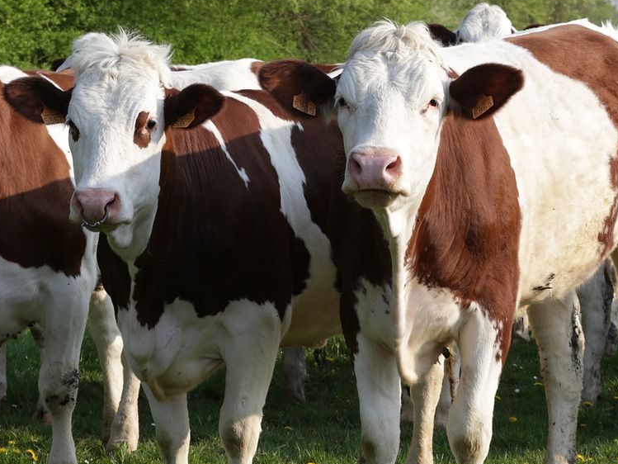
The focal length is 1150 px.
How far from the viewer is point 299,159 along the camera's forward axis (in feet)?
19.7

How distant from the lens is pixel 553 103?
590 cm

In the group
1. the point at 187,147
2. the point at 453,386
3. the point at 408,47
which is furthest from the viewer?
the point at 453,386

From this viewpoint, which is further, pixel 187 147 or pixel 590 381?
pixel 590 381

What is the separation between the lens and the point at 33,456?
7.33 m

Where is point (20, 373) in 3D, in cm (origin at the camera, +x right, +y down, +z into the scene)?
(-244, 119, 957)

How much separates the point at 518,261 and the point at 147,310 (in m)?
1.76

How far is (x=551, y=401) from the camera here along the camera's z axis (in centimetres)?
635

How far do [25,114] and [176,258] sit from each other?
3.45 ft

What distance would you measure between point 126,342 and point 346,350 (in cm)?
494

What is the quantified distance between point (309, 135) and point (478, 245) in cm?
145

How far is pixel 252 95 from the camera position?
21.4 ft

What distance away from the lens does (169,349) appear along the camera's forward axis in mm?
5493

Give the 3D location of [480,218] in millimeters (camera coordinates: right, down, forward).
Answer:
(743, -58, 5082)

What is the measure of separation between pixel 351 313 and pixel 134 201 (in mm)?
1097

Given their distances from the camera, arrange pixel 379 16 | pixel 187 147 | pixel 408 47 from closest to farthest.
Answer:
1. pixel 408 47
2. pixel 187 147
3. pixel 379 16

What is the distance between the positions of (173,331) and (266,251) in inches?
23.3

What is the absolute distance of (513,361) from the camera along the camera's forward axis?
392 inches

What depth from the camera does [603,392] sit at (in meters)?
8.85

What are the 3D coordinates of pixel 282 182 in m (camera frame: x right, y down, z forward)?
(-0.13, -0.25, 5.81)

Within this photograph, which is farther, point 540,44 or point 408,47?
point 540,44

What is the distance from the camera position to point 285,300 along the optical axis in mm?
5594

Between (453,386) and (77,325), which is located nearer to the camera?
(77,325)
